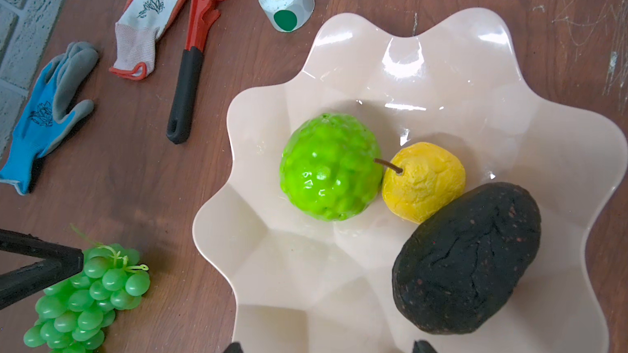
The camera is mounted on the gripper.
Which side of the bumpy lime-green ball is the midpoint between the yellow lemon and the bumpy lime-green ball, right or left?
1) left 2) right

2) right

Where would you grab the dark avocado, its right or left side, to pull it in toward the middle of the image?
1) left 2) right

1) left

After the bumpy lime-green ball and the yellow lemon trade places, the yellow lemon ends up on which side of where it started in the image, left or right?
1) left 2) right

1) left

